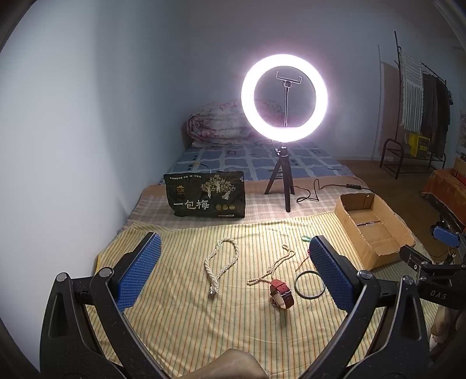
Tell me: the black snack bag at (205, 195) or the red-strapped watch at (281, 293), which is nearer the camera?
The red-strapped watch, it seems.
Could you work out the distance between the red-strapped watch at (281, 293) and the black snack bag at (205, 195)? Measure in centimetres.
Roughly 34.3 centimetres.
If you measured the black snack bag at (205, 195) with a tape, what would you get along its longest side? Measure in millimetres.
I'd put the black snack bag at (205, 195) at 238 millimetres.
